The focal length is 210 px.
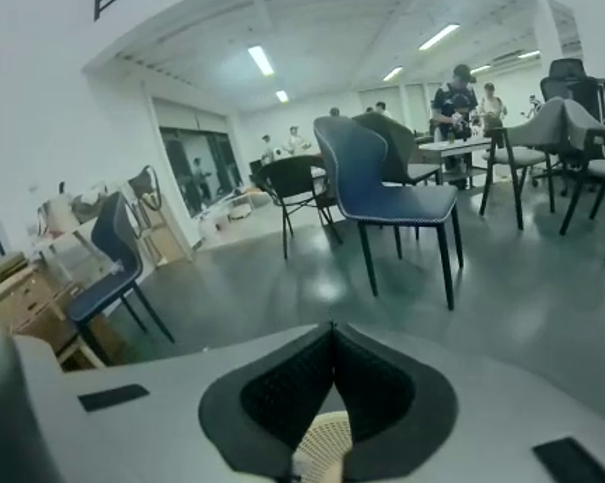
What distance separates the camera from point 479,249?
1025mm

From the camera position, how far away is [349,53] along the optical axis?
3.40 meters

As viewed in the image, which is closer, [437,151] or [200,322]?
[200,322]

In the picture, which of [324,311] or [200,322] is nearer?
[324,311]

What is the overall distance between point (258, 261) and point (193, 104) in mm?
4243

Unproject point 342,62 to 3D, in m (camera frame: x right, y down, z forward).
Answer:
(0.796, -4.052, 3.724)

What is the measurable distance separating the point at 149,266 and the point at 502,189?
4.10 metres

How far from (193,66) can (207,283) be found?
3776 mm

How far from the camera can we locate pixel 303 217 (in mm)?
2606

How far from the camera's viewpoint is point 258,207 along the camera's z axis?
492.1cm

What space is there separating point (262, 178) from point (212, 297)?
955mm

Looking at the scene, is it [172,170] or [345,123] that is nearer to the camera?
[345,123]

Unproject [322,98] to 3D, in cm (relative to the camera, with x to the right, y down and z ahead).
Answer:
(43.5, -361.7, 461.7)

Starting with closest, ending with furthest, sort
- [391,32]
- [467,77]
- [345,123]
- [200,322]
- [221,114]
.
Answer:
[345,123], [200,322], [467,77], [391,32], [221,114]

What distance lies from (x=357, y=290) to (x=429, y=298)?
1.243 ft

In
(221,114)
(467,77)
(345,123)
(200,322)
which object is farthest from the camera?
(221,114)

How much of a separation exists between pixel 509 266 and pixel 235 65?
491.3cm

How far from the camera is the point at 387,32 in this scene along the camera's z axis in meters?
2.50

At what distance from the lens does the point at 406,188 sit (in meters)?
0.96

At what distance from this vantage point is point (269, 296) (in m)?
1.34

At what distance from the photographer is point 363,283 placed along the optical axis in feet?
3.81

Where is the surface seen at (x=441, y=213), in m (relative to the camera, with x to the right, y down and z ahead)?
(0.480, -0.089, 0.628)

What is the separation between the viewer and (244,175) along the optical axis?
554.1 cm
